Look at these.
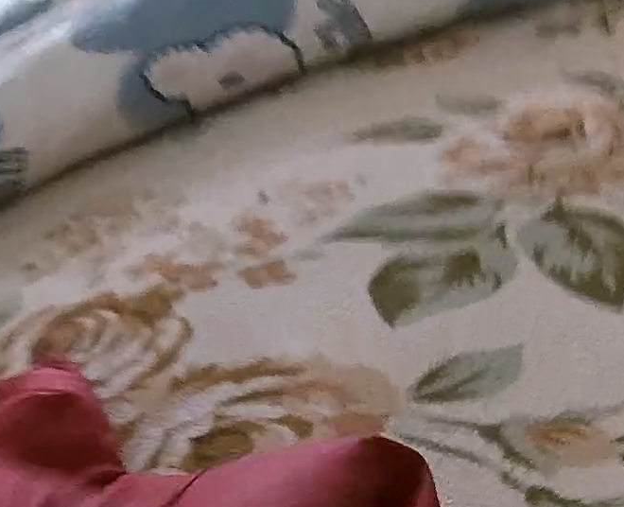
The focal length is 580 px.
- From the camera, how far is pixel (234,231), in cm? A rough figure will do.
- 40 centimetres.
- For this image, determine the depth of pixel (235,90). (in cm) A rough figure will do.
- 58 centimetres.
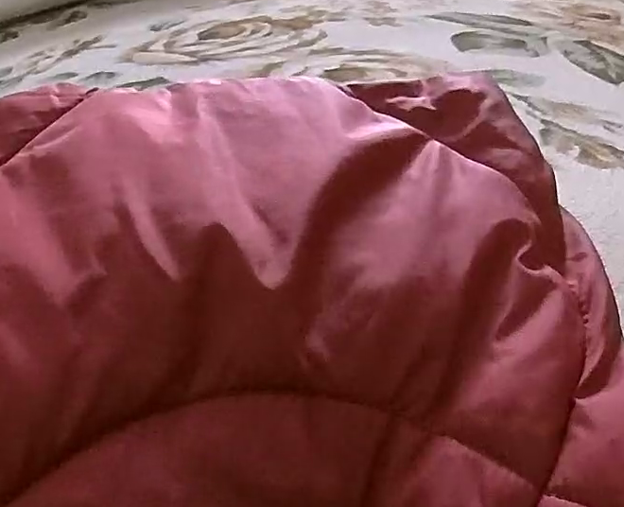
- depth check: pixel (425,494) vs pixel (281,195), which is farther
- Pixel (281,195).
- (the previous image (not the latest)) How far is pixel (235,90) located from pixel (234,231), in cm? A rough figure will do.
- 24 centimetres.
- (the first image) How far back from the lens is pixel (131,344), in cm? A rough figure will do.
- 34 centimetres.
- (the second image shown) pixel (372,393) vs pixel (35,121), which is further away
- Pixel (35,121).
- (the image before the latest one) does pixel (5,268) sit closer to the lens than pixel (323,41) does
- Yes.
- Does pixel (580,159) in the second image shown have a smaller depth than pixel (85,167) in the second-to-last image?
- Yes.
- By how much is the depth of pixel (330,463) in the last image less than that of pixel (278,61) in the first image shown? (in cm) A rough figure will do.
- 47 centimetres.
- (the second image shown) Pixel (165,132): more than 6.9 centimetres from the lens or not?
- Yes.
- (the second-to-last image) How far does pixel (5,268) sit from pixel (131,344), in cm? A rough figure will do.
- 21 centimetres.
